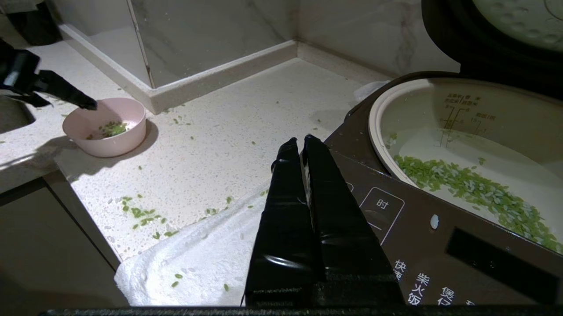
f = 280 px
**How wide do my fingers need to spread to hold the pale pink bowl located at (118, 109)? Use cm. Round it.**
12 cm or so.

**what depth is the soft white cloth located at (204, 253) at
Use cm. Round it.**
It's about 33 cm away.

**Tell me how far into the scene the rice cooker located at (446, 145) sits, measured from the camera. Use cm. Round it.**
Looks like 36 cm.

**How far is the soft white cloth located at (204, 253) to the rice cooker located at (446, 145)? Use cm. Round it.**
I get 33 cm.

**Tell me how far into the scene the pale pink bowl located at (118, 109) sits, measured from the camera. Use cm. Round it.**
Roughly 49 cm from the viewpoint.

